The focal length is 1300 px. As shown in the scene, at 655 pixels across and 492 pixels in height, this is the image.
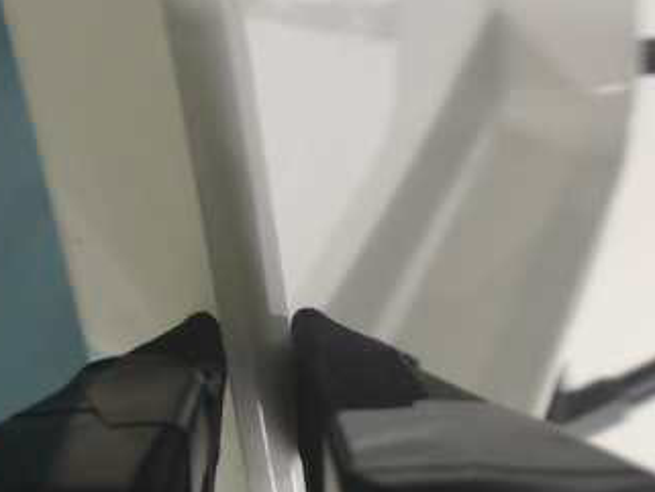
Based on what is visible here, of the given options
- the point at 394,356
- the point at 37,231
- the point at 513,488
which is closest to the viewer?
the point at 513,488

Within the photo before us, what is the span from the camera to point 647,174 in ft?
4.551

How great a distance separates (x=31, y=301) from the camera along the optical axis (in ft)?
1.885

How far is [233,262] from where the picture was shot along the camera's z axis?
0.495ft

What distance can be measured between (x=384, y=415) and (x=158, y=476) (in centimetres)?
2.5

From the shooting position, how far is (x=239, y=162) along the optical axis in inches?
5.81

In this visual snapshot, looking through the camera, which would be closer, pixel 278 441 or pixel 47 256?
pixel 278 441

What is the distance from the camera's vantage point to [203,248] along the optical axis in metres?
0.151

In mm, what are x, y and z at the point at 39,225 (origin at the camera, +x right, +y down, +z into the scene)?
(-129, -9, 578)

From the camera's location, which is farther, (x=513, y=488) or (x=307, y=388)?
(x=307, y=388)

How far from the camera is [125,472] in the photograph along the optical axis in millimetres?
99

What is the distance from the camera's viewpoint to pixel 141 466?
10.1cm

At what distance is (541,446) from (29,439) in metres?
0.042

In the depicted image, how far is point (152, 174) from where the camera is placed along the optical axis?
0.150 m

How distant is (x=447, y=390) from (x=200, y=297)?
4.0cm

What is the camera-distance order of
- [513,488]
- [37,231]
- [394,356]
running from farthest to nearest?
[37,231], [394,356], [513,488]

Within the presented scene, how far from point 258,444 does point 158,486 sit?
6.0 cm

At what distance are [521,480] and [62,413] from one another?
0.135 ft

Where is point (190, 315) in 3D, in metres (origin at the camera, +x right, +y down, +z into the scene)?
(-0.017, 0.009, 0.159)

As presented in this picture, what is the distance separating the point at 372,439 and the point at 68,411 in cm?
2.7

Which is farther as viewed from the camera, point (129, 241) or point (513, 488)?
point (129, 241)

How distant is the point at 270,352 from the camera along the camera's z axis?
0.156m

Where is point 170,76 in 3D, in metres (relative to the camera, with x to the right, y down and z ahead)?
(-0.017, -0.019, 0.142)
